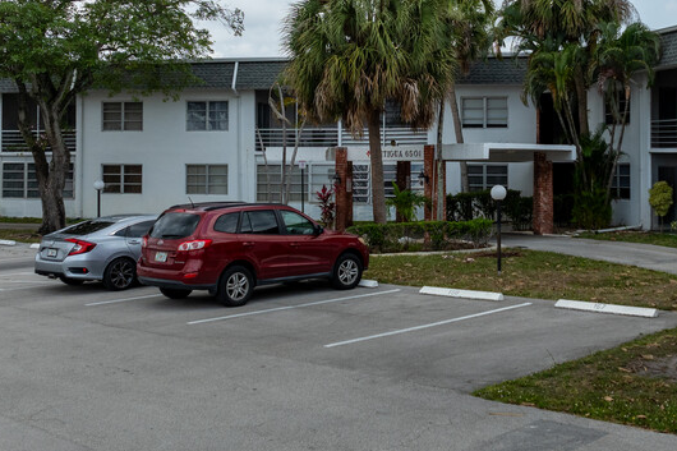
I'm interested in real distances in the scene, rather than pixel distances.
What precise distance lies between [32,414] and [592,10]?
66.5ft

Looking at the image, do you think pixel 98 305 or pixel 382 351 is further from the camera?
pixel 98 305

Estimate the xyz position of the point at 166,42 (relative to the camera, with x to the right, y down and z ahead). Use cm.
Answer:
(-549, -594, 2876)

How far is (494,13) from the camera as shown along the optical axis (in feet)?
82.3

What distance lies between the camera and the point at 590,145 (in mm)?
25729

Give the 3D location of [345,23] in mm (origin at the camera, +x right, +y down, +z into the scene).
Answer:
(167, -4667, 19998)

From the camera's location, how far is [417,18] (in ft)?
65.8

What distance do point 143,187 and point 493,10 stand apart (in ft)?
49.4

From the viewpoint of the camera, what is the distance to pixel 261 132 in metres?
31.7

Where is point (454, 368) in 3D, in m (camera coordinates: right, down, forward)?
(1.28, 1.55, 9.61)

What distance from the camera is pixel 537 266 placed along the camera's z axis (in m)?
18.2

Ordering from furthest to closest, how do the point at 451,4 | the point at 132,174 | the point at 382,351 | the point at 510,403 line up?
the point at 132,174, the point at 451,4, the point at 382,351, the point at 510,403

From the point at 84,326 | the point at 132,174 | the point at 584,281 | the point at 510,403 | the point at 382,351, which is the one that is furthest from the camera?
the point at 132,174

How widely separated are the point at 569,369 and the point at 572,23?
1708 cm

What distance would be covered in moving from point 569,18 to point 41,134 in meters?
19.3

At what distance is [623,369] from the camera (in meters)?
9.09

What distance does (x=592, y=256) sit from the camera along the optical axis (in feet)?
65.5

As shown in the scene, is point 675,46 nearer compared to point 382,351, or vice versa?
point 382,351

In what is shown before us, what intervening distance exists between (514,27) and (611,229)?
7.03m

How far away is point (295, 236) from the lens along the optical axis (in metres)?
15.0

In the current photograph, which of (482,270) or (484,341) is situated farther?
(482,270)

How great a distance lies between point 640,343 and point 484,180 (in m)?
19.4

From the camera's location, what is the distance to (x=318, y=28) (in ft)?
65.3
